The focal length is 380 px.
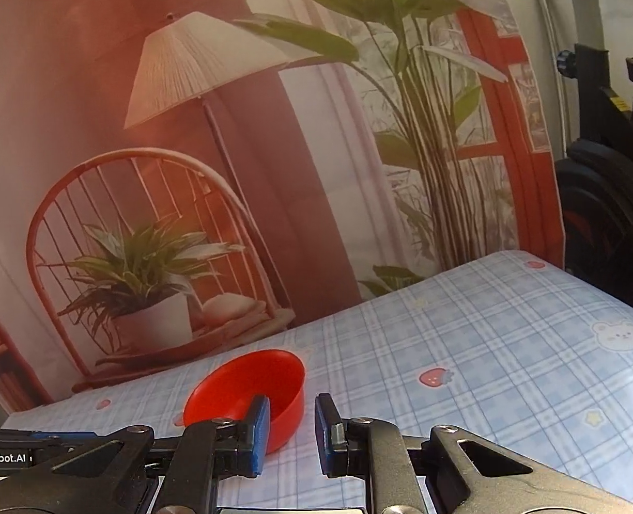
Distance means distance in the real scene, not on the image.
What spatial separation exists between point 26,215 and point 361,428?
0.655m

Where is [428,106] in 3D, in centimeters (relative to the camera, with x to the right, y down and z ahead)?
(16.4, -22.3, 52.0)

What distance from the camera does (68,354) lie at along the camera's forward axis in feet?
1.995

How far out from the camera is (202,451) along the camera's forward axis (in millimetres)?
72

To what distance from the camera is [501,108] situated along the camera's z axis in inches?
20.70

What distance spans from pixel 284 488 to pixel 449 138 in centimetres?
50.7

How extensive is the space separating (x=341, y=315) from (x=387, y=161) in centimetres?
23.4

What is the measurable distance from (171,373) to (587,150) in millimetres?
798

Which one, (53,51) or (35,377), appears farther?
(35,377)

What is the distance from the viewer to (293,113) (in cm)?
51.4

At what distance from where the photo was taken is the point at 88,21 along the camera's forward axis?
0.420 meters

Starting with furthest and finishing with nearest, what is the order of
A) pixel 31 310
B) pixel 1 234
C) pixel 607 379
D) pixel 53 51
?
pixel 31 310 → pixel 1 234 → pixel 53 51 → pixel 607 379

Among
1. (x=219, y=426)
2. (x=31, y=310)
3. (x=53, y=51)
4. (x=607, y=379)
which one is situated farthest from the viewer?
(x=31, y=310)

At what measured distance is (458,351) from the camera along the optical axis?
34.3 cm

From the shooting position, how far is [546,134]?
0.543 metres

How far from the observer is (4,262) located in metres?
0.529

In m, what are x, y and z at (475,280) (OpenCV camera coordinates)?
(0.195, 0.025, 0.447)

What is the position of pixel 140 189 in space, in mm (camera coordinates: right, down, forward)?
(-255, -107, 524)

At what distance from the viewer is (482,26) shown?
48.0 cm

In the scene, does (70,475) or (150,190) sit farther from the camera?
(150,190)

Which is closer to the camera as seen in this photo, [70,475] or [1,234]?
[70,475]

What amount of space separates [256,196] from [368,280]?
222 millimetres

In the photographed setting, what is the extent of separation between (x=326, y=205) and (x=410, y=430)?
0.364 metres
